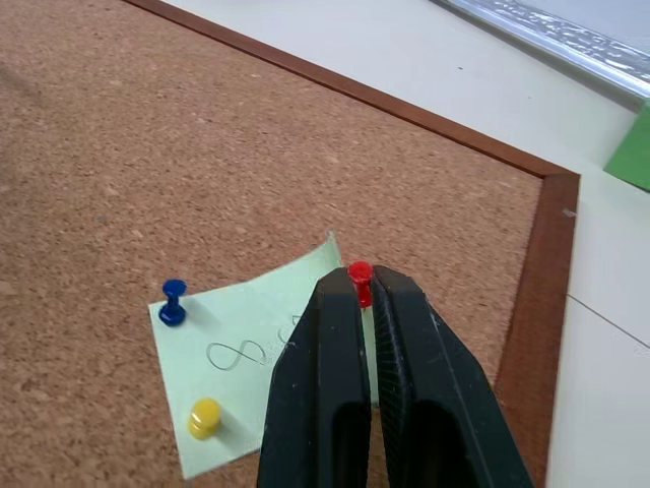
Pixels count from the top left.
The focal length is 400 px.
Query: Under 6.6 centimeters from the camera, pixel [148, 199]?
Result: no
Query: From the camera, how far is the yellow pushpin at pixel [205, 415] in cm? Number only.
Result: 9.3
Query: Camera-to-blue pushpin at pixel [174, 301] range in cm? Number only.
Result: 11.3
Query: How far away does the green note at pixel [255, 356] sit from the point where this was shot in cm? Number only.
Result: 11.6
